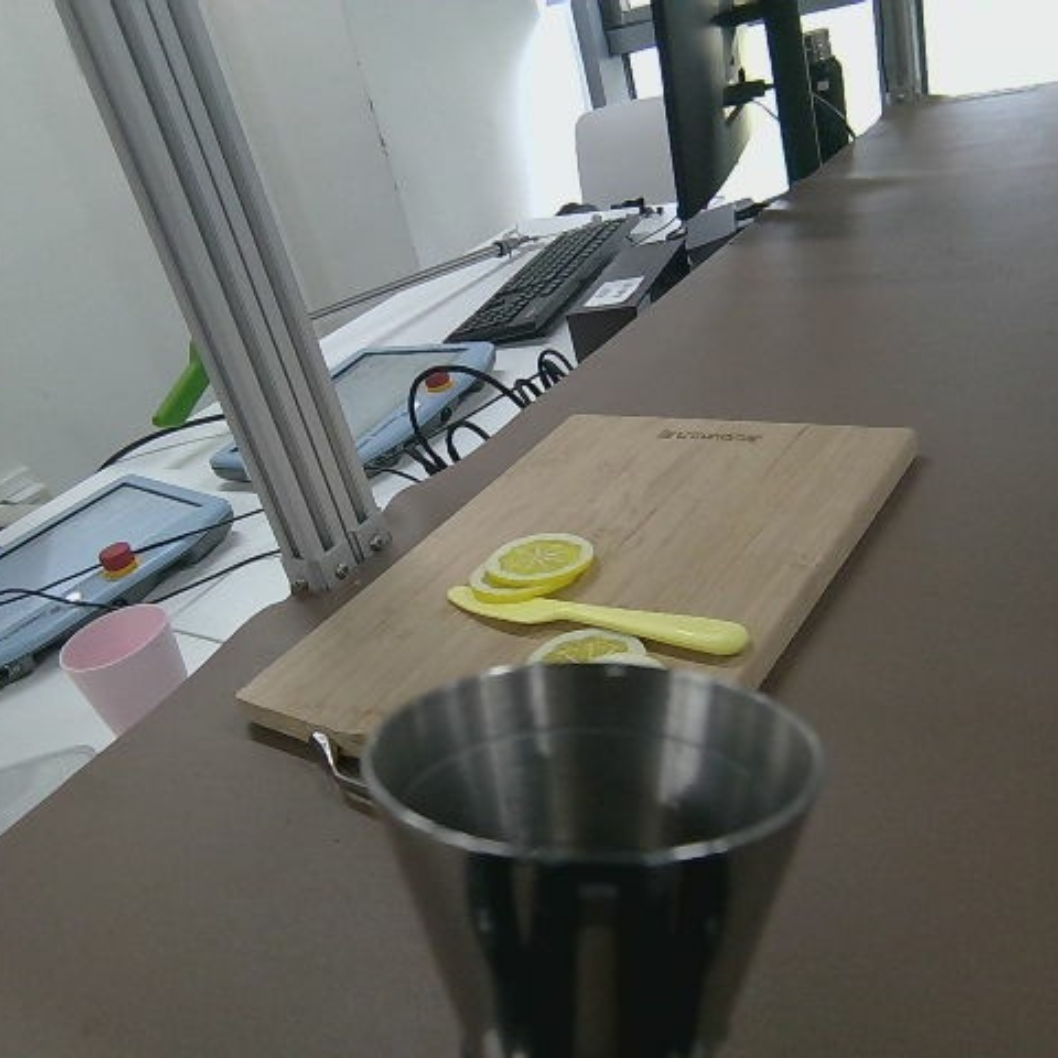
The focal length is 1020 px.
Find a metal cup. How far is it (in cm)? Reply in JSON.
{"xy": [594, 821], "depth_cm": 13.0}
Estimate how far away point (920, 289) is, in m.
0.813
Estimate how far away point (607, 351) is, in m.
0.870
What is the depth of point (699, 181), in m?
1.089
